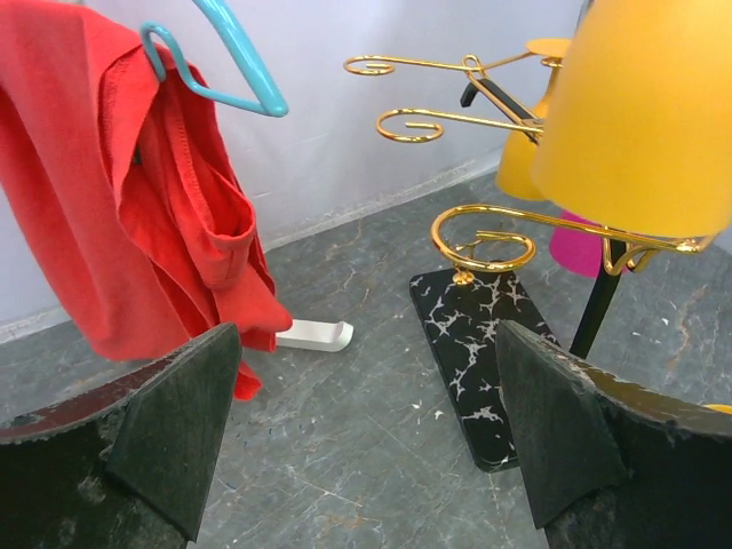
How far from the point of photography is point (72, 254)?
0.38 metres

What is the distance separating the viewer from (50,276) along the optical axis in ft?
1.29

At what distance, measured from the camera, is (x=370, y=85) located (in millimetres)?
602

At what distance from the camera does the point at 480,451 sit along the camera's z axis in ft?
1.40

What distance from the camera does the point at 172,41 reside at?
0.21 m

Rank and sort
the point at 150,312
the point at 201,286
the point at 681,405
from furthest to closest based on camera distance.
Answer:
the point at 150,312 → the point at 201,286 → the point at 681,405

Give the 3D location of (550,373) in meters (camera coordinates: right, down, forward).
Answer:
(0.041, 0.023, 0.102)

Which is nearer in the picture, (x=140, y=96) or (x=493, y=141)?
(x=140, y=96)

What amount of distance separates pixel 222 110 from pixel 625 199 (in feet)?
1.59

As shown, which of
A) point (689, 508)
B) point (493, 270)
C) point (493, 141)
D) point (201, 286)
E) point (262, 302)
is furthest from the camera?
point (493, 141)

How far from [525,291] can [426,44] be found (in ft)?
1.19

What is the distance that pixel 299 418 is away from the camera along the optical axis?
48.0 centimetres

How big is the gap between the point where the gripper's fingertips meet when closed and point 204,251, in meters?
0.17

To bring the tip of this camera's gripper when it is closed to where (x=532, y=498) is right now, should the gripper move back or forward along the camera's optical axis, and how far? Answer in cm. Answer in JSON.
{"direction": "back", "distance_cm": 3.3}

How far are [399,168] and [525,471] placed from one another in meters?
0.64

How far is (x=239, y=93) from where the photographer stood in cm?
52.5

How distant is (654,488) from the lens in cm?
6.5

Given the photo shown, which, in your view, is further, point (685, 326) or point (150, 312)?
point (685, 326)

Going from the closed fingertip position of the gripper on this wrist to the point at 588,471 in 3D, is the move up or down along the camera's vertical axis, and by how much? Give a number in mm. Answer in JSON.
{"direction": "down", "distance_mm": 19}

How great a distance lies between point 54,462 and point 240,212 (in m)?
0.23

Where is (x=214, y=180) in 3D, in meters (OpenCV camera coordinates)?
(-0.102, -0.060, 0.285)

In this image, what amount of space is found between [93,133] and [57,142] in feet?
0.11

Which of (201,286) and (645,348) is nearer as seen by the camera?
(201,286)

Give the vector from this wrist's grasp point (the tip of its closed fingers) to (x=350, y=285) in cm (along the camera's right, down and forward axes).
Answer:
(-2.9, -0.3, 46.9)

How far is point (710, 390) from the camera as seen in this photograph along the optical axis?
1.571 ft

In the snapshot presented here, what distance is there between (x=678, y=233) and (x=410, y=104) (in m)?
0.55

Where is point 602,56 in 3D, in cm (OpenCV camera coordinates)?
(8.0, -7.6, 15.5)
